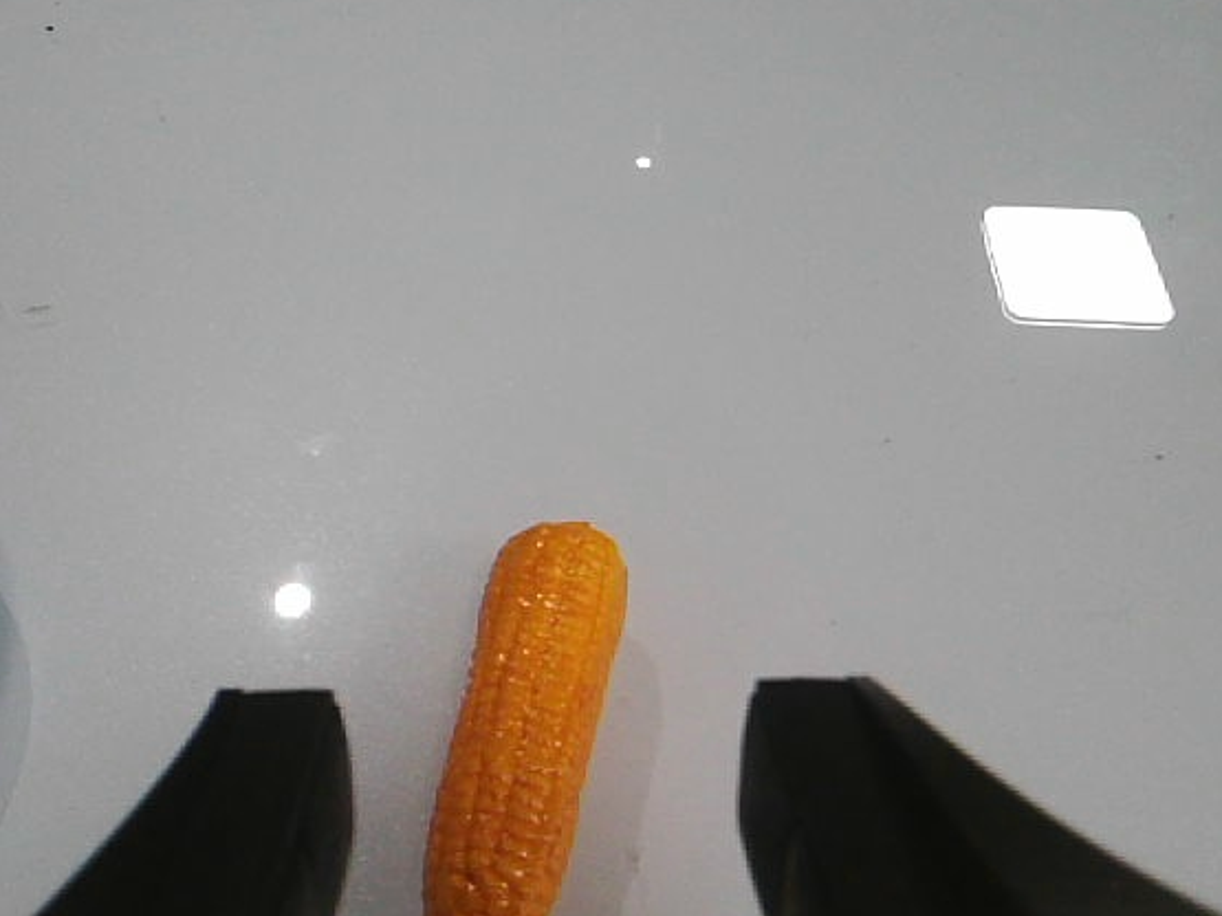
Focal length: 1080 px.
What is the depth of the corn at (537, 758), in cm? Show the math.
Actual size ≈ 3.8 cm
Edges: (452, 739), (585, 770)
Apparent size = √((585 − 452)² + (770 − 739)²) = 137 px
Distance = focal length × actual size ÷ apparent size = 1080 × 3.8 ÷ 137 = 30.0 cm
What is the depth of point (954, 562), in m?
0.38
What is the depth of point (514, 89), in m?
0.56
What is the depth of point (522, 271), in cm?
47.7
